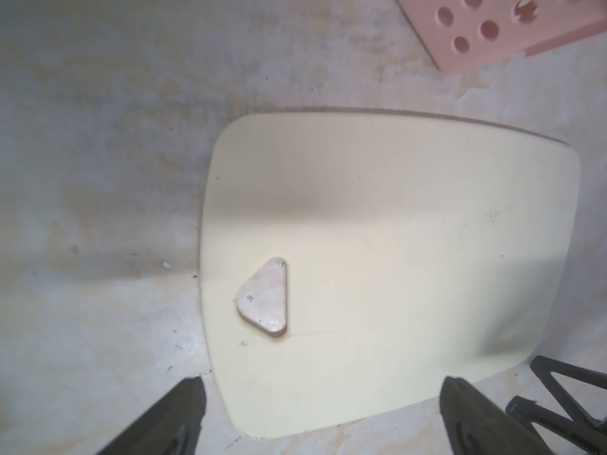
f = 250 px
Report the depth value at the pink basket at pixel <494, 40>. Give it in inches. 4.3 in
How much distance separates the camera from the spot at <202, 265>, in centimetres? 13.0 cm
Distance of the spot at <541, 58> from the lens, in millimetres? 164 mm
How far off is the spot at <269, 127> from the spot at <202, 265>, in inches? 2.8 in
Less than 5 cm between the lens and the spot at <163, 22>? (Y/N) N
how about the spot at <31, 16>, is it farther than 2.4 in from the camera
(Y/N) Y
